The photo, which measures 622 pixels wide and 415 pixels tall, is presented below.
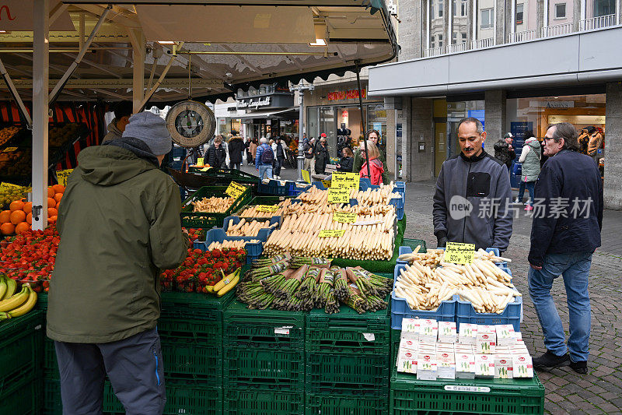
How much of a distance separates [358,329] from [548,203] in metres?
2.23

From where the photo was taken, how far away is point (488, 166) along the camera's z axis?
5035mm

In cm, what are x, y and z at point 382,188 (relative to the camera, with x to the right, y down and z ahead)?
(97, -25, 816)

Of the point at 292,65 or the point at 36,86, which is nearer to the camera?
the point at 36,86

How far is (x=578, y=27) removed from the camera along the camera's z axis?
17.4 m

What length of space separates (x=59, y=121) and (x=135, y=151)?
449 inches

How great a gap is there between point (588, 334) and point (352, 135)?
1124 inches

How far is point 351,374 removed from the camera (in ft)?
13.1

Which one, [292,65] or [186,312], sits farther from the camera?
[292,65]

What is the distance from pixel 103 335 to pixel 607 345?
16.9 ft

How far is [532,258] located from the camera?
17.2ft

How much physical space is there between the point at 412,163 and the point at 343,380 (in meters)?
21.8

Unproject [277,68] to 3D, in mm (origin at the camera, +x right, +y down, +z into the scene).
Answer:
(-519, -2124, 9312)

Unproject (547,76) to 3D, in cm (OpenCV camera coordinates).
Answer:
(679, -375, 1741)

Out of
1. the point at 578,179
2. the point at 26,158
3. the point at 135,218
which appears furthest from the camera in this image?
the point at 26,158

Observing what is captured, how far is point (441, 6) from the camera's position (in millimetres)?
23219

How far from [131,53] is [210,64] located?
1272 millimetres

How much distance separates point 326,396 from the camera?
4020 millimetres

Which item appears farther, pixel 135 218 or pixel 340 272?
pixel 340 272

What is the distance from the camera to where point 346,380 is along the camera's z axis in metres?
4.01

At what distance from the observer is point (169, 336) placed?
4.16 meters

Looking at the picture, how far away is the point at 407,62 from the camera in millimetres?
23344

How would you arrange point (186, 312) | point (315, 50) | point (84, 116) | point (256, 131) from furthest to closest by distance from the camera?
point (256, 131)
point (84, 116)
point (315, 50)
point (186, 312)
